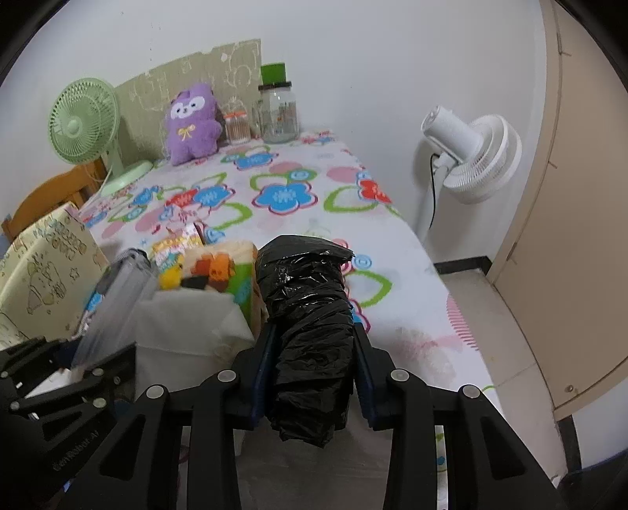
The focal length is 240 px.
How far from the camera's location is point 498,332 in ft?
2.846

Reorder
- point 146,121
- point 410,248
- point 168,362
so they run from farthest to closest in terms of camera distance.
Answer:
point 146,121 → point 410,248 → point 168,362

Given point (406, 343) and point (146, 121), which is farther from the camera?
point (146, 121)

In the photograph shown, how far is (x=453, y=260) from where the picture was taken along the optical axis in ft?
3.527

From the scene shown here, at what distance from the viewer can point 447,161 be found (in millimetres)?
530

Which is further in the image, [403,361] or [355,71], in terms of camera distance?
[355,71]

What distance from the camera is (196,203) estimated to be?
30.5cm

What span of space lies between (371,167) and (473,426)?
75.6 cm

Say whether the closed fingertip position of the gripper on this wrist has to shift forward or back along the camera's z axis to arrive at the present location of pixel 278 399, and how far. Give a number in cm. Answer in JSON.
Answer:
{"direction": "back", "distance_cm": 4.5}

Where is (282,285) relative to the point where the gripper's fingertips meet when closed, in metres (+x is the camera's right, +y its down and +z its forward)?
(-0.016, -0.028, -0.008)

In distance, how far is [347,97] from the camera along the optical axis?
0.536 meters

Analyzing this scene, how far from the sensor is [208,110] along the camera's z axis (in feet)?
1.450

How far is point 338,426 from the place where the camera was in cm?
8.7

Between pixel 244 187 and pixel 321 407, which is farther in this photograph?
pixel 244 187

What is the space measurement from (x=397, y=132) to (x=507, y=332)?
1024 millimetres

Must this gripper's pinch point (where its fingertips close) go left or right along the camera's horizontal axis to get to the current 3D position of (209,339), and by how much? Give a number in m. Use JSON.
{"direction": "left", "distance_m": 0.051}

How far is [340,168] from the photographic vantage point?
35.2 centimetres

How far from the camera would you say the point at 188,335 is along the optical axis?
0.358 ft

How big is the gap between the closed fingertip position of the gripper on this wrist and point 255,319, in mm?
37

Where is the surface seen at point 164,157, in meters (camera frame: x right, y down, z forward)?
(-0.440, -0.334, 0.568)

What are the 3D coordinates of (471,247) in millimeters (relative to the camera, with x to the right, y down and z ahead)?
(797, -108, 1014)

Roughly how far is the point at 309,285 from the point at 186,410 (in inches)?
3.21

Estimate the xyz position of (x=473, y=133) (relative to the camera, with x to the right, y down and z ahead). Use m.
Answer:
(0.419, -0.352, 0.448)

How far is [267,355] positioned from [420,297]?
0.426 ft

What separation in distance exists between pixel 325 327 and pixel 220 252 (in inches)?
3.62

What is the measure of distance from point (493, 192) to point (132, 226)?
2.417 ft

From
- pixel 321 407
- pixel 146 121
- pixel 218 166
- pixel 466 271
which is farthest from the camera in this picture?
pixel 466 271
